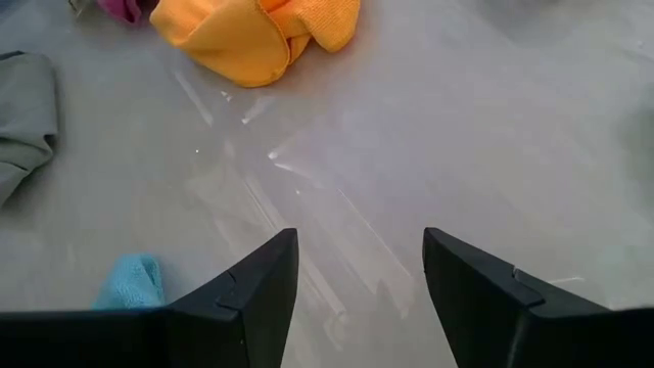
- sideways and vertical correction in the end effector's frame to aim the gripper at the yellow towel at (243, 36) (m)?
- 0.081 meters to the left, then 0.075 meters up.
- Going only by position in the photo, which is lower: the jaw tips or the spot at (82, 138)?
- The jaw tips.
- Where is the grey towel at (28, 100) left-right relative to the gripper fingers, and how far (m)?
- 0.315 meters to the left.
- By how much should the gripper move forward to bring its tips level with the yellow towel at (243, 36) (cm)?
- 18.8 centimeters.
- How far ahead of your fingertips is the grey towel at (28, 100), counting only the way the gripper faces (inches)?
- 9.4 inches.
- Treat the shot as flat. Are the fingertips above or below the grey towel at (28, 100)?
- Below.
